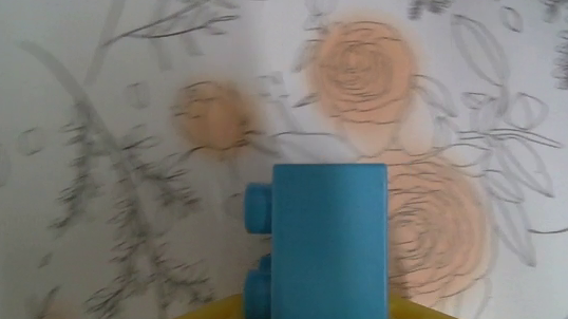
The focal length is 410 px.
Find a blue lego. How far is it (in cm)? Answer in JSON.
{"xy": [322, 211], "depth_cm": 7.0}
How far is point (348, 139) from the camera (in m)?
0.10
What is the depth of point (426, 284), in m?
0.10
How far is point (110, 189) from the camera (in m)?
0.10
